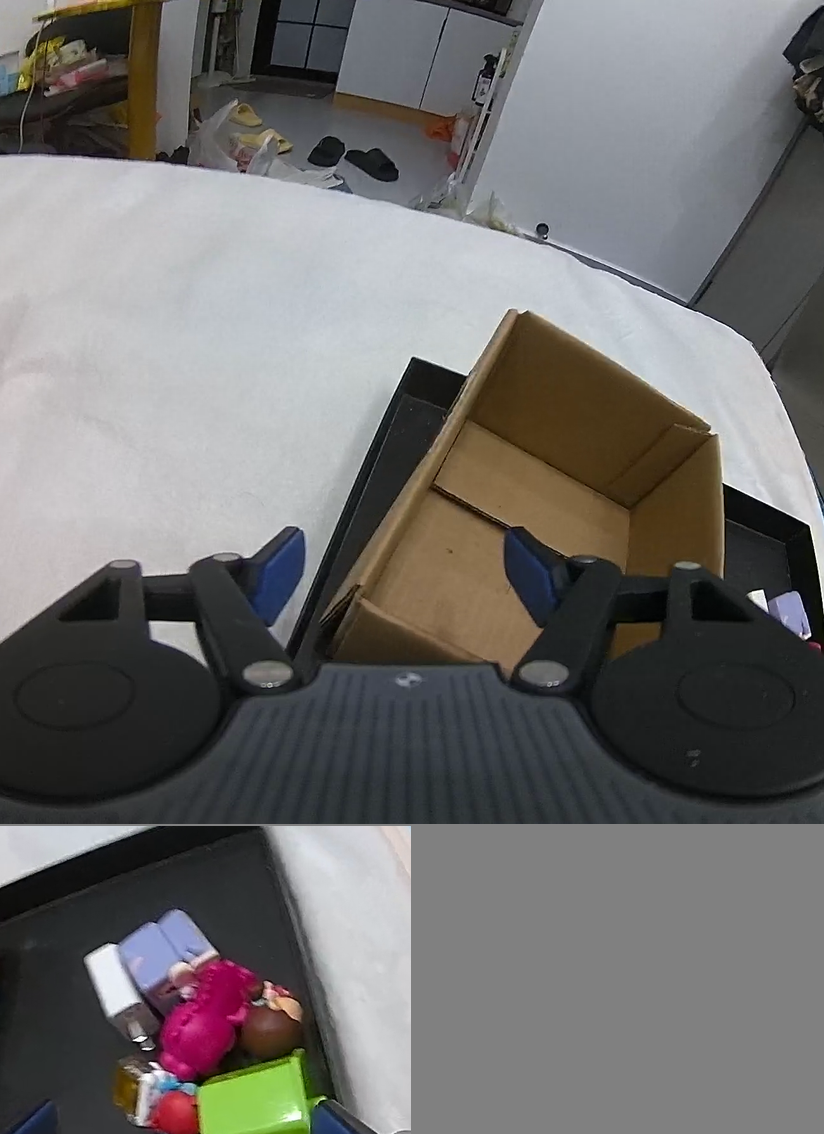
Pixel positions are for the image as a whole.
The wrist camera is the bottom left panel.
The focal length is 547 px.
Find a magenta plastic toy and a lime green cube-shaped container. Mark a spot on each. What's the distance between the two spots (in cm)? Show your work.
Magenta plastic toy: pixel (204, 1014), depth ≈ 27.6 cm
Lime green cube-shaped container: pixel (252, 1116), depth ≈ 22.6 cm
Difference in the image plane ≈ 4.5 cm
Depth difference = 27.6 - 22.6 = 5.0 cm
Distance = sqrt(difference in the image plane^2 + depth difference^2) = sqrt(4.5^2 + 5.0^2) = 6.7 cm
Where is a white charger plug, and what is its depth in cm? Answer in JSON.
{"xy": [117, 984], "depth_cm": 30.2}
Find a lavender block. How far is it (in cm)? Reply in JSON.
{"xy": [168, 948], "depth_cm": 29.3}
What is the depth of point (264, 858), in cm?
35.3
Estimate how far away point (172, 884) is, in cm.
37.2
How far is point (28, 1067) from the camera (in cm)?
34.0
